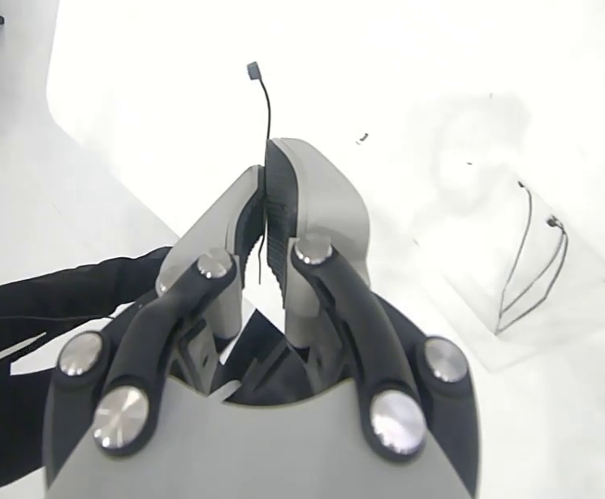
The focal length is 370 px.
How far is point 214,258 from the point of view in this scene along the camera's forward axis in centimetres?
8.6

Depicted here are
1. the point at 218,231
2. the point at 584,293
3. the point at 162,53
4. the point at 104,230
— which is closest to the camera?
the point at 218,231

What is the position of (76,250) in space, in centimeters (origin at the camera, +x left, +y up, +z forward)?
(116.8, 0.3, 179.9)

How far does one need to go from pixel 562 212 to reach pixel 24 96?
2353 millimetres

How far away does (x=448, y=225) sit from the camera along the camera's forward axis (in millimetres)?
278

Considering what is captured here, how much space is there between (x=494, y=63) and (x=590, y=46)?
47 millimetres

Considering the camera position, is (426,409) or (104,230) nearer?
(426,409)

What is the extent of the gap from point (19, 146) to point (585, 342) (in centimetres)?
246.2

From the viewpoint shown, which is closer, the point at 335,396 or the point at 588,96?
the point at 335,396

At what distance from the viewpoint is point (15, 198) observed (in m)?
1.991

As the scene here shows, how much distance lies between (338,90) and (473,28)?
0.101m

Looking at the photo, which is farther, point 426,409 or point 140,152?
point 140,152

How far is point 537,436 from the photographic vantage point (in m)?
0.304

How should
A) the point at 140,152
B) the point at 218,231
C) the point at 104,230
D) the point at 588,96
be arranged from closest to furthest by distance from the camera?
the point at 218,231 < the point at 588,96 < the point at 140,152 < the point at 104,230

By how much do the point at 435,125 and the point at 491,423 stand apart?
0.715 feet

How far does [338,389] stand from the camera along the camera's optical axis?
70mm

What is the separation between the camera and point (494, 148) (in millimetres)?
247

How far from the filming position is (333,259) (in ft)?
0.292

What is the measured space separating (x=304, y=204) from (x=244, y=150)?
260 millimetres

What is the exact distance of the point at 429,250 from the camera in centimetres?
29.1

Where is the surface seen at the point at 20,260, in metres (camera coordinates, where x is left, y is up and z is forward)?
(1.733, -0.059, 2.120)

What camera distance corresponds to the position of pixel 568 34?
207mm

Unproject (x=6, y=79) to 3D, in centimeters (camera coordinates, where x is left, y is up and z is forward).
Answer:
(168.8, 95.4, 172.0)
